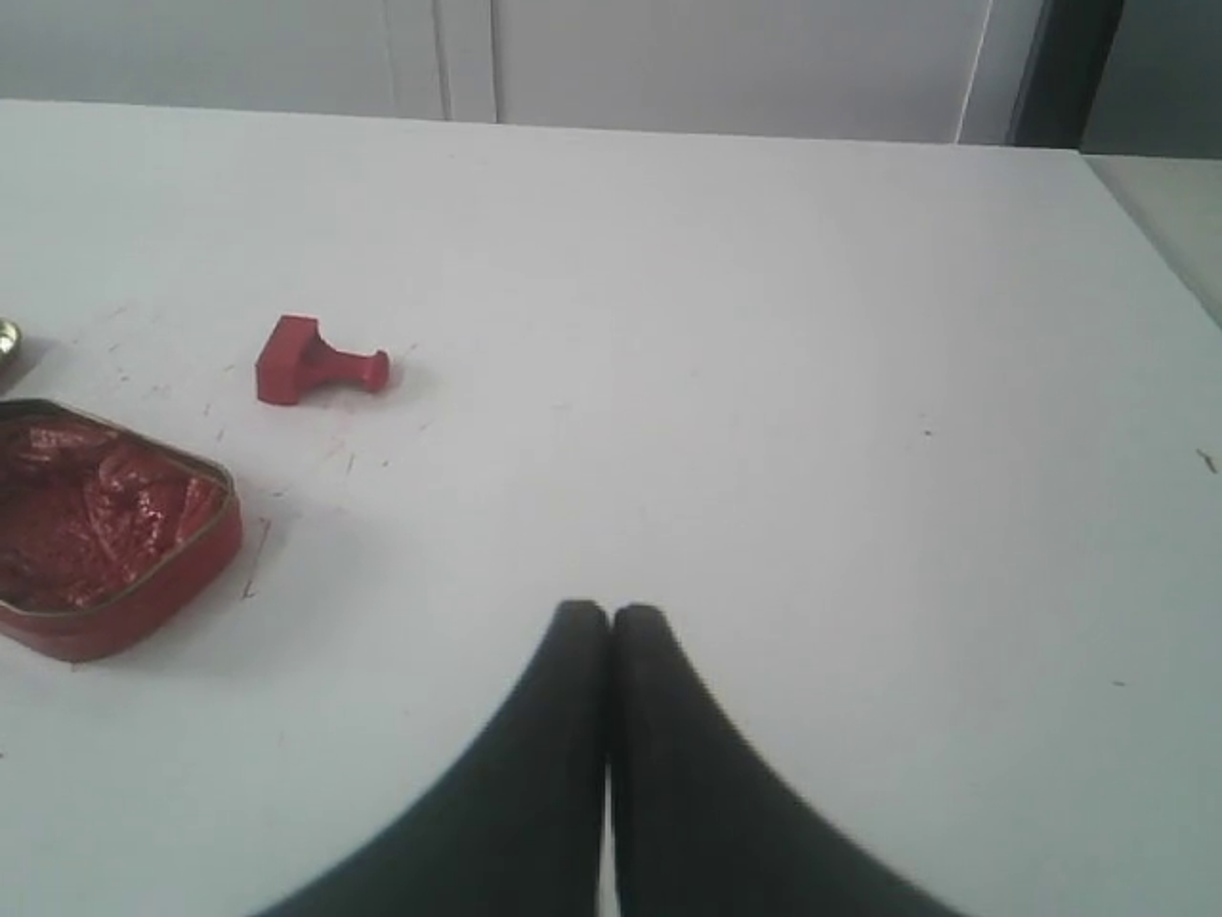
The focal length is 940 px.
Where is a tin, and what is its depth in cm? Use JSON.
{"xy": [105, 530], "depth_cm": 34.2}
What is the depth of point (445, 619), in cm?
32.8
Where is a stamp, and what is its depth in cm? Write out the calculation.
Location: (316, 362)
Endpoints: (258, 361), (388, 361)
Size in pixels = 388 - 258 = 130 px
Actual size ≈ 5.6 cm
Depth = focal length × actual size / size in pixels = 940 × 5.6 / 130 = 40.5 cm
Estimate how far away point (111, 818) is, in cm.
27.0
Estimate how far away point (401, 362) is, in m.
0.454
